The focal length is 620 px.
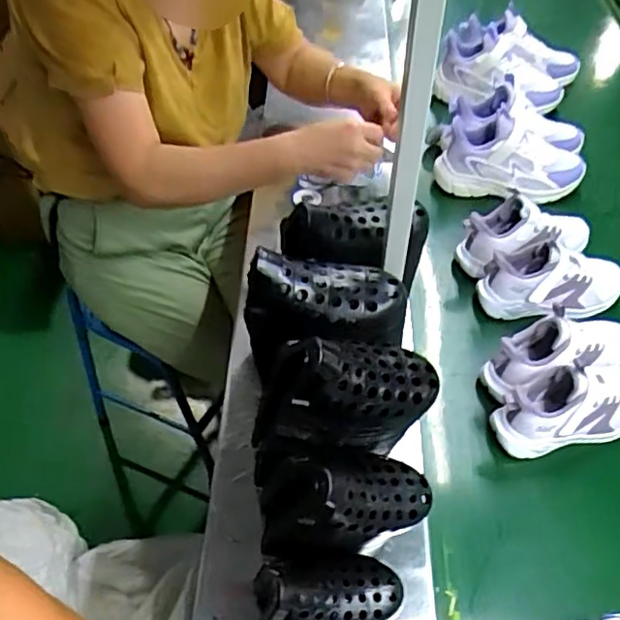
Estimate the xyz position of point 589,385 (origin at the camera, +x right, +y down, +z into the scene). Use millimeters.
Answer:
(318, 87, 685)

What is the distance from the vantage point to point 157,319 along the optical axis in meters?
1.09

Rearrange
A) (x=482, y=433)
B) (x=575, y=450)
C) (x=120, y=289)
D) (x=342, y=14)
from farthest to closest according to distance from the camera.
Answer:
(x=342, y=14), (x=120, y=289), (x=482, y=433), (x=575, y=450)

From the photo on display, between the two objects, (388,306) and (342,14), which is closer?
(388,306)

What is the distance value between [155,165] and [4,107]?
3.753 ft

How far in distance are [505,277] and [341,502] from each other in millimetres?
480

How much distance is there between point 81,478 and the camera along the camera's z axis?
1562 mm

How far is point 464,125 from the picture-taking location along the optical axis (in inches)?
41.19

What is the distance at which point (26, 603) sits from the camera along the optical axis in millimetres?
313

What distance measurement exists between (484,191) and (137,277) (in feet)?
1.95

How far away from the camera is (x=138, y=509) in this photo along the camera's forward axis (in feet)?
4.78

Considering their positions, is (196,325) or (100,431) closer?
(196,325)

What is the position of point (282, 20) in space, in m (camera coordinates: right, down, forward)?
(-0.041, -0.447, 1.060)

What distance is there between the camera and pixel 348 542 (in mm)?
507

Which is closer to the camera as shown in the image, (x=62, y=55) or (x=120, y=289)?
(x=62, y=55)

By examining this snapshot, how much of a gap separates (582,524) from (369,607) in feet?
1.05

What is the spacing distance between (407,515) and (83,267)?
78.3cm

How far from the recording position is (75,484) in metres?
1.56

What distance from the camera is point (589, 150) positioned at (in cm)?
110.6

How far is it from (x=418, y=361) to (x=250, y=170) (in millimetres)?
423

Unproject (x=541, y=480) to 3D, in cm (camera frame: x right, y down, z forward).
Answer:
(27.9, 20.7, 71.5)

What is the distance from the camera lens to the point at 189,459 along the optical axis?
5.020 feet

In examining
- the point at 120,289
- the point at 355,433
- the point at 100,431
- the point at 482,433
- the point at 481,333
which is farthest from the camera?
the point at 100,431
